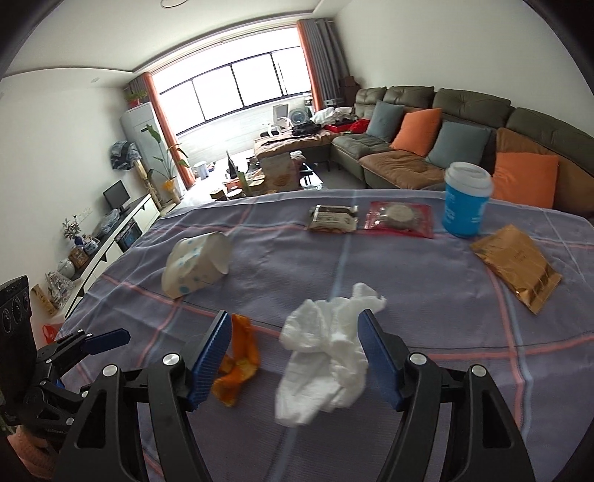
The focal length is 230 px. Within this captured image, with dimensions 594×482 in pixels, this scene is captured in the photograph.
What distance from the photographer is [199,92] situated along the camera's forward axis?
3458mm

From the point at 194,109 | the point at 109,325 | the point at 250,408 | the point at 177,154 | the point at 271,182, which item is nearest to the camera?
the point at 250,408

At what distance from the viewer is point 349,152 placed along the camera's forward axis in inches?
65.40

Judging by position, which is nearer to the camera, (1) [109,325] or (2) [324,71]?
(1) [109,325]

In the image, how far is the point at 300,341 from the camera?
0.509ft

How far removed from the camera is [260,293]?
0.218 meters

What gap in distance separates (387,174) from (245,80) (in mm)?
4106

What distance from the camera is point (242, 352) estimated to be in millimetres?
164

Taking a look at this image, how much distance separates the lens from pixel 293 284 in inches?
8.56

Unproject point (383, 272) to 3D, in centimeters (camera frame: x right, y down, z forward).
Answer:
(8.4, 1.6, 20.1)

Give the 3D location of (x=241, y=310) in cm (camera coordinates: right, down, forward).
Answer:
(-4.8, 5.2, 20.5)

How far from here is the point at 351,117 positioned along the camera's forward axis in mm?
2241

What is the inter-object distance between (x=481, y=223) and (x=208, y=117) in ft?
16.387

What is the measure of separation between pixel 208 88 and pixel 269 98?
4.213 feet

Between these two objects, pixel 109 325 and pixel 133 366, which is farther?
pixel 109 325

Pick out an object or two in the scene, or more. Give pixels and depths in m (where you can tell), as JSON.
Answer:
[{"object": "white lid", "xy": [469, 178], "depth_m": 0.167}, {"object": "sofa", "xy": [426, 166], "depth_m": 1.114}, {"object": "red packet", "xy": [399, 219], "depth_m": 0.245}, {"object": "dark packet", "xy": [332, 219], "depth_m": 0.268}, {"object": "tissue", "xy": [323, 352], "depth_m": 0.155}, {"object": "gold packet", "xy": [516, 263]}]

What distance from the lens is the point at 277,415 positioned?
0.106 meters

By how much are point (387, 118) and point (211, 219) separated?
1895 millimetres
